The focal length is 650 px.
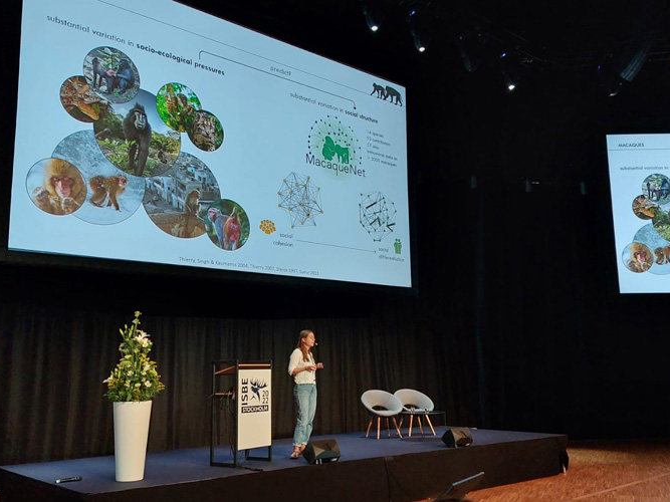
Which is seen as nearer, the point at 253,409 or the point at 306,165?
the point at 253,409

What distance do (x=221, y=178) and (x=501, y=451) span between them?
11.0 ft

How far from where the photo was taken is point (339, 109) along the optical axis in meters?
6.83

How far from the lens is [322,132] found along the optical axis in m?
6.59

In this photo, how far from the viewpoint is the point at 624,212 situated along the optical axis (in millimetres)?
8466

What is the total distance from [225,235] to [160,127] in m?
1.06

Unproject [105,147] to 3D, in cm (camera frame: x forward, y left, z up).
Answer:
(503, 180, 81)

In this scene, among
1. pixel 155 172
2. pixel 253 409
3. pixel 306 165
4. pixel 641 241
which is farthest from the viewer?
pixel 641 241

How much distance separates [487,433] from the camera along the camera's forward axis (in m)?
6.54

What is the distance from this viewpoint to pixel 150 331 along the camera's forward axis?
19.0 ft

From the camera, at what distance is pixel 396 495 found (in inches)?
190

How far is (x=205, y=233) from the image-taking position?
5503 millimetres

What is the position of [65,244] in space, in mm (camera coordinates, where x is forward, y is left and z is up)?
(4695, 1973, 48)

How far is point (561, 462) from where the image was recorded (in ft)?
20.2

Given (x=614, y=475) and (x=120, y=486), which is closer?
(x=120, y=486)

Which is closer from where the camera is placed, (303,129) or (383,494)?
(383,494)

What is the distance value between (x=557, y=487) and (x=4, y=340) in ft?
15.0

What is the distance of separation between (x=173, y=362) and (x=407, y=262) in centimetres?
280

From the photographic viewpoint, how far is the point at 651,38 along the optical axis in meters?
7.71

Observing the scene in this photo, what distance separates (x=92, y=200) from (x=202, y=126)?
4.04 feet

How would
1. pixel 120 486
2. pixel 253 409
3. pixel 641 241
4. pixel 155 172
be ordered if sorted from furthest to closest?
pixel 641 241
pixel 155 172
pixel 253 409
pixel 120 486

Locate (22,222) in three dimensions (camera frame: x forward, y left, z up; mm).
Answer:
(4521, 2210, 203)

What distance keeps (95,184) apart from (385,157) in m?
3.39
